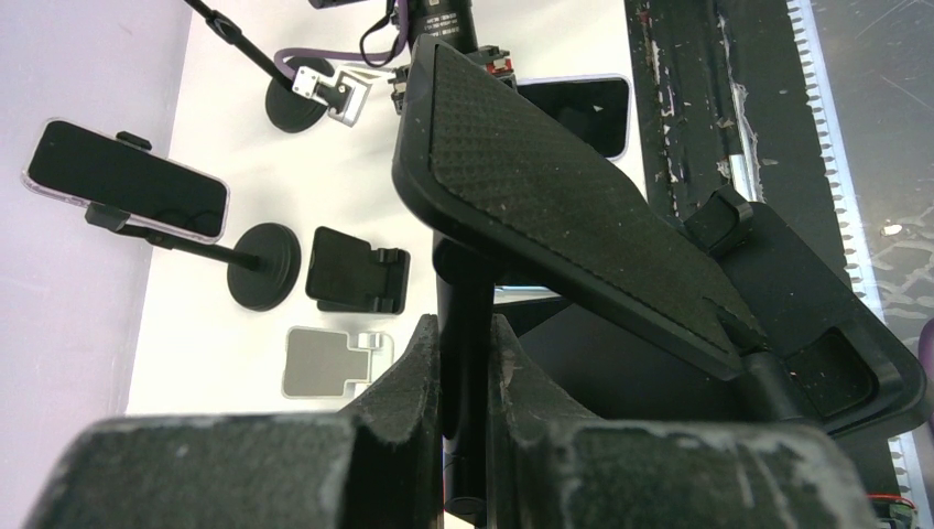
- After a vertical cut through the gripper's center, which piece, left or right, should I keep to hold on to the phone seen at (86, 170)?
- left
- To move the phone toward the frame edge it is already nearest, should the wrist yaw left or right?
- right
